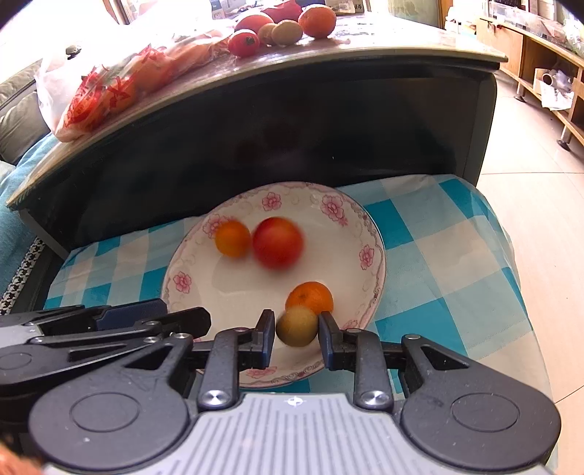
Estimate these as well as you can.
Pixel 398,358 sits 8.7 cm from the camera.
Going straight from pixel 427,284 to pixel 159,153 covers 26.6 cm.
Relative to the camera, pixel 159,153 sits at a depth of 22.9 cm.
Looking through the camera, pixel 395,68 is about 16.1 cm away.
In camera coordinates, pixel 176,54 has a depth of 20.0 cm.
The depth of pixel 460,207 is 21.7 cm.
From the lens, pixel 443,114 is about 19.7 cm away.
